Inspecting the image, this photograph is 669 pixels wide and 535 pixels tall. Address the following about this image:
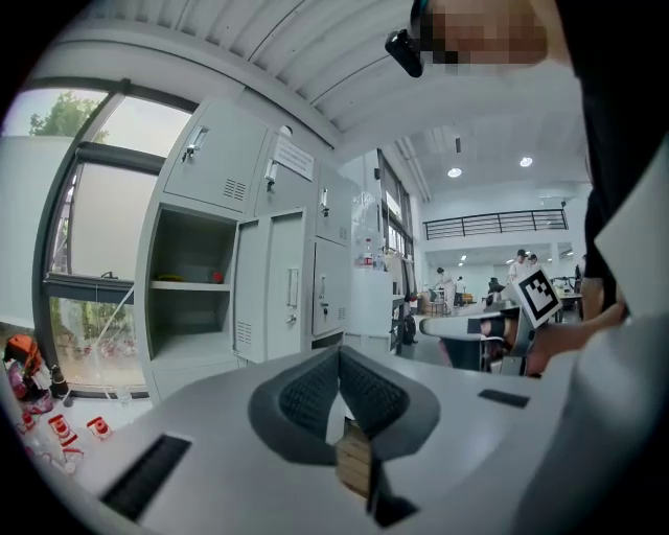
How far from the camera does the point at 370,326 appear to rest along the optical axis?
39.19 inches

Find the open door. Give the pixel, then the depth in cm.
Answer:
[274, 313], 38.5 cm

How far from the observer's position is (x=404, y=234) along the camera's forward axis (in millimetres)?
4434

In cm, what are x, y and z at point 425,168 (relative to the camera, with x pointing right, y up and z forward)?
(307.7, 340.9, 444.2)

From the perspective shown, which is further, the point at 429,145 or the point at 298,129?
the point at 429,145

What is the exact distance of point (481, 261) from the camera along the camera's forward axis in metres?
4.420

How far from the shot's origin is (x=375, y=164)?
2.505 m

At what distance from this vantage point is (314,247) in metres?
0.703

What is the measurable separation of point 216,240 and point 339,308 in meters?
0.739

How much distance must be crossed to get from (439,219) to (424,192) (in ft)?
3.913

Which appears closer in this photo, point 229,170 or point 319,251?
point 229,170

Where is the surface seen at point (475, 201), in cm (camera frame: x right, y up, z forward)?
(513.2, 248.4, 444.4)

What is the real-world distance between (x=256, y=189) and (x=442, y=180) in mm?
6788

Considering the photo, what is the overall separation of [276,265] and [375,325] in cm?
88.0

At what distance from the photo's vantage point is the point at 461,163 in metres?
3.730

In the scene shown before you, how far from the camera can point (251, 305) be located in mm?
411

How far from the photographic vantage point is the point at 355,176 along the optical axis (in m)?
1.953
